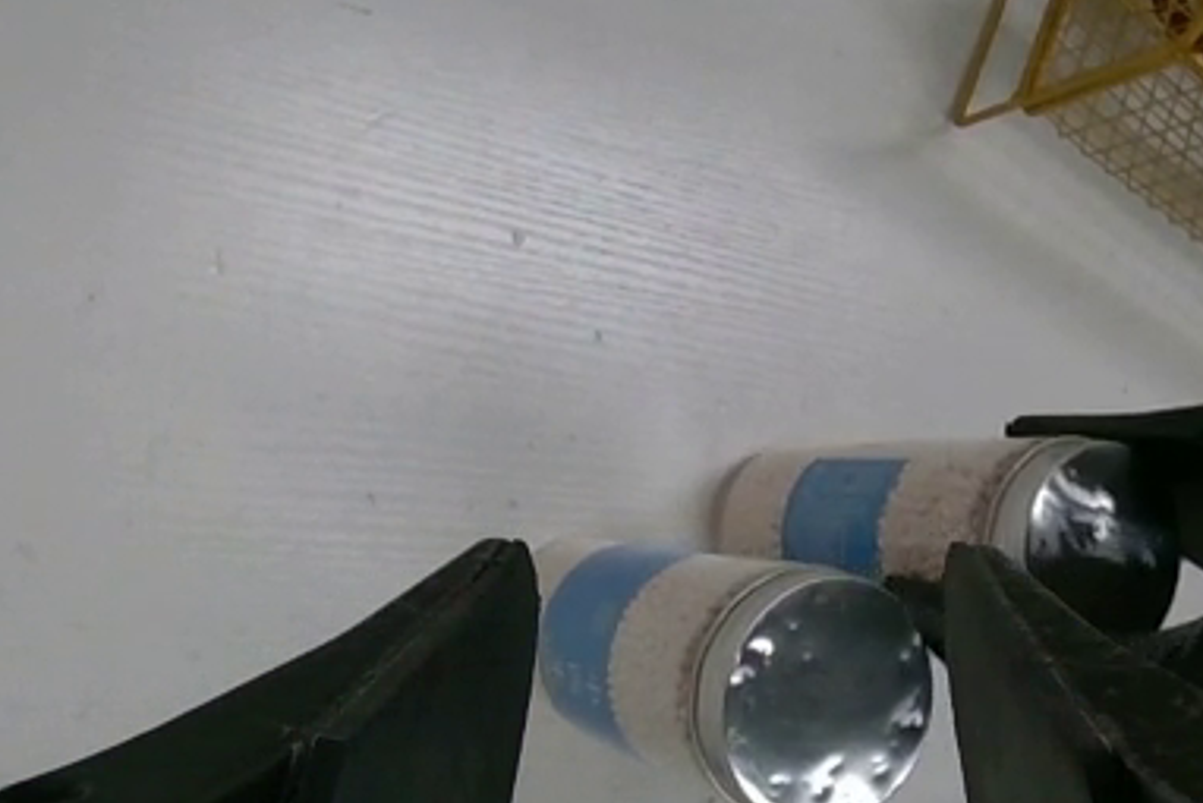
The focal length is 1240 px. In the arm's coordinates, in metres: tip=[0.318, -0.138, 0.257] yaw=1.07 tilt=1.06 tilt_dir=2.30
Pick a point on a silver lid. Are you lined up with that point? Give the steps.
Silver lid: at (817, 669)
Where the gripper would land if lowered straight down: (336, 549)
Offset right in the image ≈ 0.074 m
Offset up in the image ≈ -0.025 m
Image right, in the arm's axes = (cos(yaw), sin(yaw)) = (cos(1.07), sin(1.07)) = (0.480, 0.877)
Image up, in the arm's axes = (-sin(yaw), cos(yaw)) = (-0.877, 0.480)
Move = offset right × image right + offset up × image up = 0.074 × (0.480, 0.877) + (-0.025) × (-0.877, 0.480) = (0.057, 0.053) m
New position = tip + move = (0.318, -0.138) + (0.057, 0.053) = (0.375, -0.085) m
Length of the move = √(0.057² + 0.053²) = 0.078 m
Lined up (within 0.02 m)? 0.078 ≥ 0.02, so no
